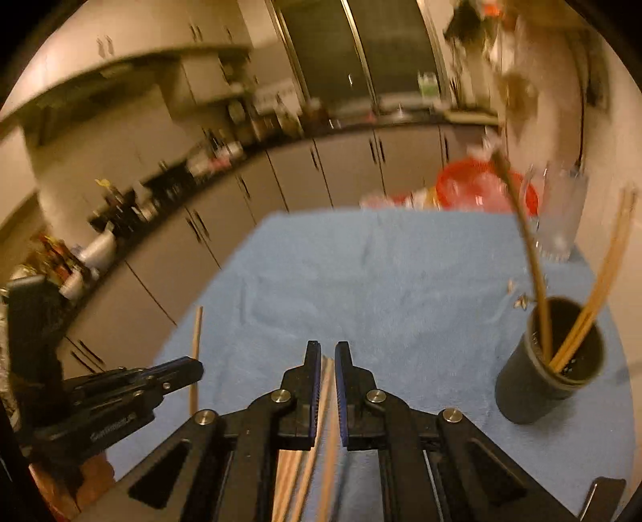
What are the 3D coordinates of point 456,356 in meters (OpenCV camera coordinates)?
(0.138, 0.076, 0.226)

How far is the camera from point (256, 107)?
1.685m

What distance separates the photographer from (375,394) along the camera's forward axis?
7.8cm

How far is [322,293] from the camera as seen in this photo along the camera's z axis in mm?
346

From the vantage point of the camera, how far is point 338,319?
0.306 metres

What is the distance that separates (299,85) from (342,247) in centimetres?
187.2

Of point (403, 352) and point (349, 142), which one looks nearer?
point (403, 352)

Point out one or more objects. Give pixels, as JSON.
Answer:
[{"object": "chopstick", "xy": [334, 415]}, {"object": "dark holder cup", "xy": [551, 366]}, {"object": "clear glass pitcher", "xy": [559, 213]}]

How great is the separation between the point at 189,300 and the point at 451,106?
192.0 cm

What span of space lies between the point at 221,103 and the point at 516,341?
86.61 inches

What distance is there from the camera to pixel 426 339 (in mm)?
251

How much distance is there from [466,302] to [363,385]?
24.5cm

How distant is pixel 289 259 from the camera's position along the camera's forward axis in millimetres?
431

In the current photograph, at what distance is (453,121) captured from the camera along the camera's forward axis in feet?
3.053

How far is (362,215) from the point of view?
0.486 metres

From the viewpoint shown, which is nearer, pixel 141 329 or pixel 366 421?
pixel 366 421

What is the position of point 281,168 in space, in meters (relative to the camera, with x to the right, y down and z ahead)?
(-0.290, -0.768, 1.508)

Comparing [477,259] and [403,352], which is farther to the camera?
[477,259]
